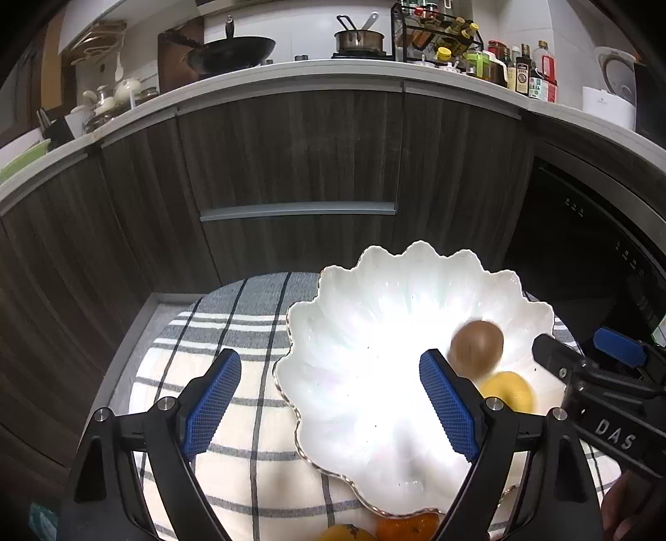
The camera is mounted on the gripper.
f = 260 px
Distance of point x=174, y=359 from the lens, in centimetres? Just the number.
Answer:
25.9
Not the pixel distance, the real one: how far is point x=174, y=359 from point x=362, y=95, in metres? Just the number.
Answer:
0.640
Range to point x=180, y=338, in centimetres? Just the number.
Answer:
28.3
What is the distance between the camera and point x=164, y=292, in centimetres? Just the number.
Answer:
93.6
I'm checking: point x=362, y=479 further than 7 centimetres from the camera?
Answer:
Yes
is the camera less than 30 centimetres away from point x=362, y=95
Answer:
No
